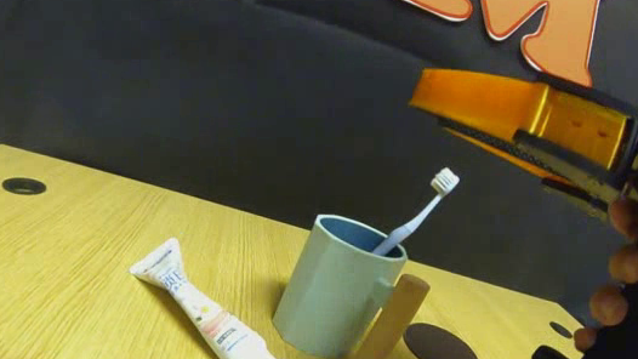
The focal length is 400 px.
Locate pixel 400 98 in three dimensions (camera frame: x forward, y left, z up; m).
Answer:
(0.538, -0.121, 0.131)

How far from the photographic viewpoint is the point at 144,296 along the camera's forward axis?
0.26 meters

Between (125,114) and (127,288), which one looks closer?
(127,288)

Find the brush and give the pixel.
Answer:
(421, 216)

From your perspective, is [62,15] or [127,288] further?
[62,15]

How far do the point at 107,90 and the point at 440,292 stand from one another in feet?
1.92

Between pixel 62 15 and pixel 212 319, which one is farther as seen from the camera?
pixel 62 15

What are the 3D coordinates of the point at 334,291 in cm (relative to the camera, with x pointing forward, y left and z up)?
(26.4, -1.3, -8.9)

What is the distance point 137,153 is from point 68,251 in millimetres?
272

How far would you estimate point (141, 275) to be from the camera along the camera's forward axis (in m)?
0.28

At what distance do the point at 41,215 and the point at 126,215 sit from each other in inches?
3.97

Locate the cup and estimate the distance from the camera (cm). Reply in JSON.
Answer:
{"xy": [339, 285], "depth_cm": 26.2}

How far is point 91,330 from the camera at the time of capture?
0.20m

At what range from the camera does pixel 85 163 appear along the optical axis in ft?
1.66

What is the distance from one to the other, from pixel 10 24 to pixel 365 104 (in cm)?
55.9

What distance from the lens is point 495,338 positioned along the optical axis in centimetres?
44.0

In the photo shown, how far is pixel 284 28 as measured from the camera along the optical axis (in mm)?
494

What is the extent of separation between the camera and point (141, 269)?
28.4cm

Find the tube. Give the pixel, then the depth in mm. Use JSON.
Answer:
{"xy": [210, 313], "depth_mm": 232}

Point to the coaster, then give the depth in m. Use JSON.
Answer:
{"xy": [443, 352], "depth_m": 0.352}

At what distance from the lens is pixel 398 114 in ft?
1.79
